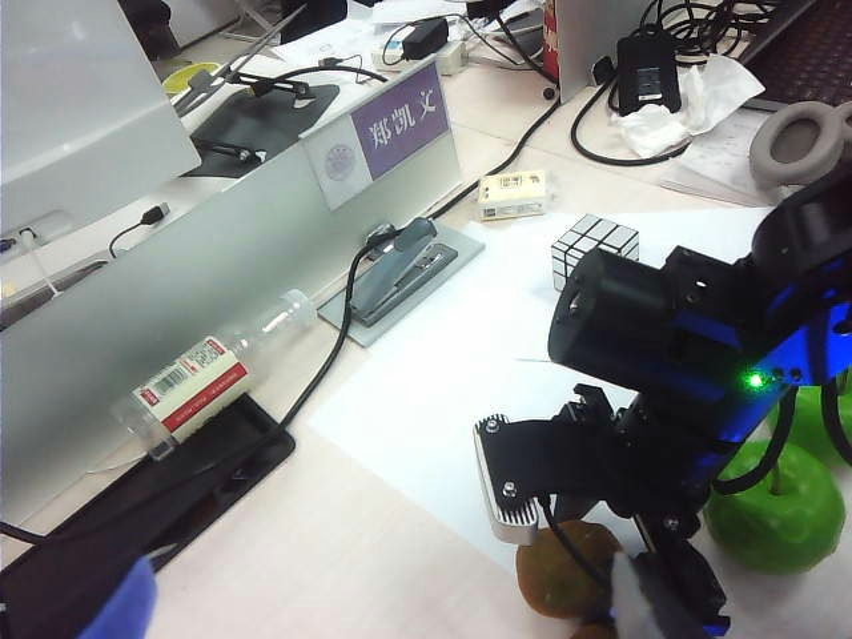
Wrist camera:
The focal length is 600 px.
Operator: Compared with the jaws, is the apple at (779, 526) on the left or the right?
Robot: right
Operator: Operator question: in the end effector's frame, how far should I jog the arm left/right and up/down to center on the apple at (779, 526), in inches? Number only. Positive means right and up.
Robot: (8.2, -7.8)
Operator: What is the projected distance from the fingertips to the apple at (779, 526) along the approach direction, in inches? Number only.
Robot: 7.5
